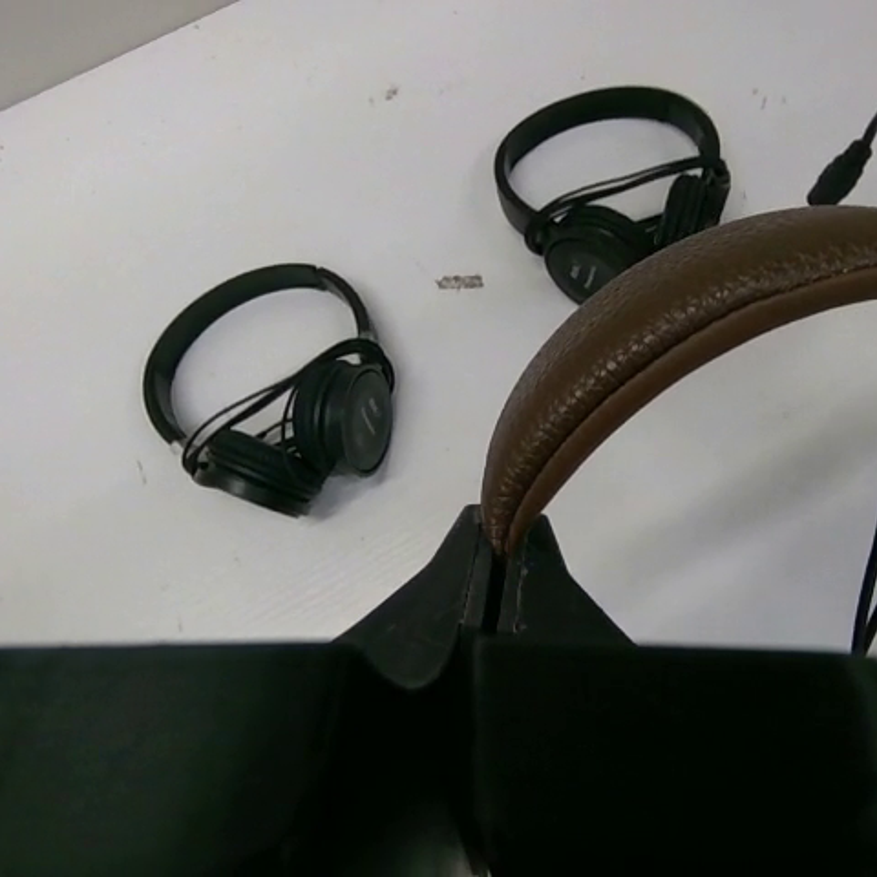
Q: Suppose I rotate this shot 90° clockwise to make it portrait. Will the brown headband sit lower or higher in the frame than the headphones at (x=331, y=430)?
[A] higher [B] lower
A: B
Q: If the photo were flipped upside down, which of the brown headband or the headphones would end up nearer the bottom edge?
[A] the headphones [B] the brown headband
A: B
Q: To drag a selection box from the center of the headphones to the center of the brown headband in top-origin pixel coordinates, would the y displacement be negative or positive?
[A] negative [B] positive
A: A
Q: Looking at this photo directly, which side of the picture is the brown headband on, left or right?
[A] right [B] left
A: A
